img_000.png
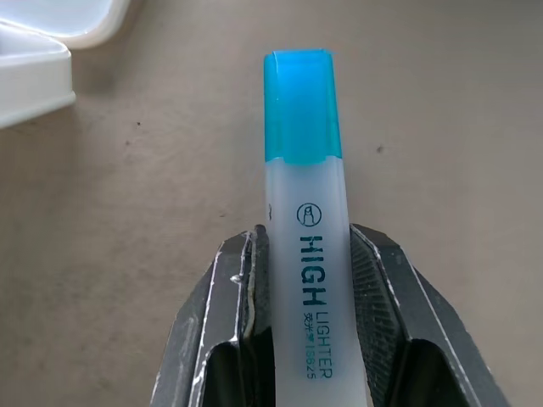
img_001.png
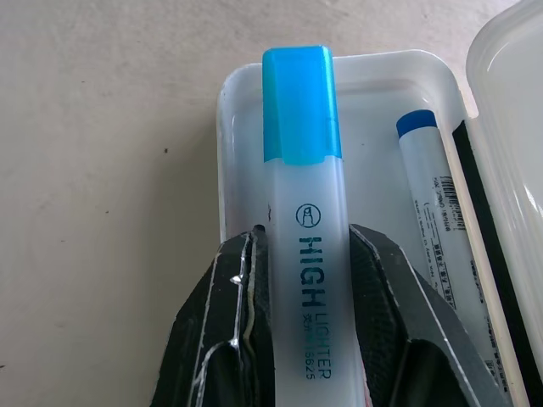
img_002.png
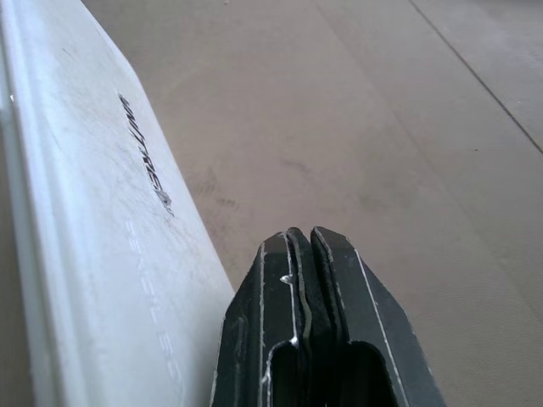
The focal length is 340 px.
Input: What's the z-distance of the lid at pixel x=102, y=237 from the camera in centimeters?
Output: approx. 7.2 cm
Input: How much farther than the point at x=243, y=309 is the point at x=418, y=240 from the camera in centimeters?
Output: approx. 6.1 cm
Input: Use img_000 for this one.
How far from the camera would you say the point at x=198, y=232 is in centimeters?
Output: approx. 11.2 cm
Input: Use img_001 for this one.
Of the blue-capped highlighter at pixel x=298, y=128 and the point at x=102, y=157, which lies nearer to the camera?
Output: the blue-capped highlighter at pixel x=298, y=128
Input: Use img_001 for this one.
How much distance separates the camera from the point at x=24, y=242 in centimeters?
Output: approx. 12.4 cm
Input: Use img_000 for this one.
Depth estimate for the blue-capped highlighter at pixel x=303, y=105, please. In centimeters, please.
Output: approx. 9.9 cm
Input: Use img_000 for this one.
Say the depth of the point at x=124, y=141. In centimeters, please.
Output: approx. 11.8 cm
